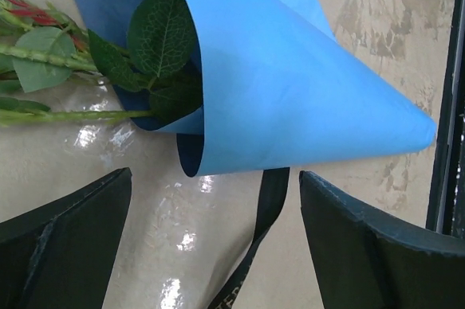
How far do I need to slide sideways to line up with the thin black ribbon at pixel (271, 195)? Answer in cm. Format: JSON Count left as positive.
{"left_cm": -4.4}

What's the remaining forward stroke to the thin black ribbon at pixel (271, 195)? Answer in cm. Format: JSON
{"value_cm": 5.6}

